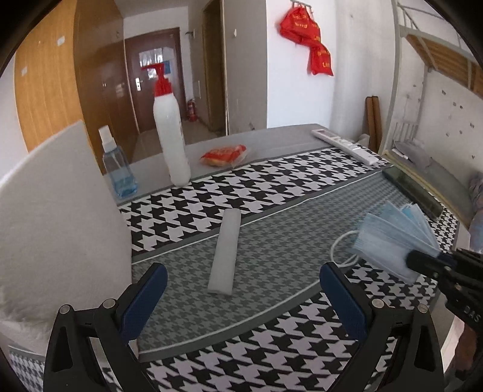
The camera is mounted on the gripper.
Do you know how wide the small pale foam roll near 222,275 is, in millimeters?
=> 21 millimeters
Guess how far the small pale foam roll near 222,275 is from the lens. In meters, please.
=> 0.166 meters
